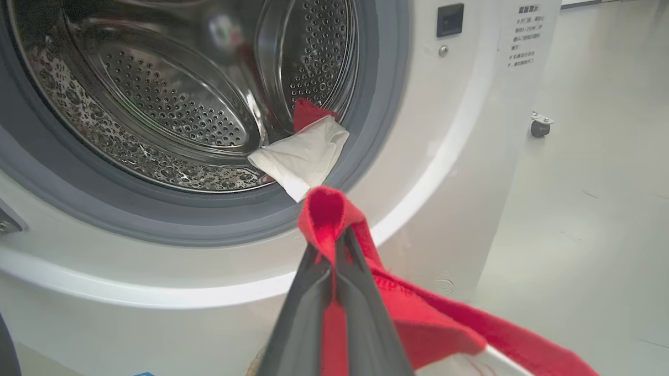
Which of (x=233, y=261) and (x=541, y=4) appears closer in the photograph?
(x=541, y=4)

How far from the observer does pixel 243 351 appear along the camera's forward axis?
0.379 m

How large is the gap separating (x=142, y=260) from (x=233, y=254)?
3.59 inches

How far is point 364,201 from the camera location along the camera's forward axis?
0.303 m

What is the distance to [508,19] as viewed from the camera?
0.215 meters

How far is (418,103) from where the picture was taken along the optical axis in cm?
25.3

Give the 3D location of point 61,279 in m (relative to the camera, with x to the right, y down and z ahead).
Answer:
(-0.270, 0.090, 0.247)

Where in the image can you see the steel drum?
(169, 98)

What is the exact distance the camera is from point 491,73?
24.1 centimetres

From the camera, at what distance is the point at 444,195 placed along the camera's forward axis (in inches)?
12.28

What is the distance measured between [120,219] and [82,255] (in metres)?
0.056

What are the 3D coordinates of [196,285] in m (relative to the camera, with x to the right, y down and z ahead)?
(-0.160, 0.114, 0.305)

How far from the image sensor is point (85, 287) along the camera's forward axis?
259mm

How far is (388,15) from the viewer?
8.12 inches

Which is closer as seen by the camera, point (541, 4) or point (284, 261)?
point (541, 4)

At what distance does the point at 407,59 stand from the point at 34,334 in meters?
0.508

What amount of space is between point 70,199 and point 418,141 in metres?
0.321
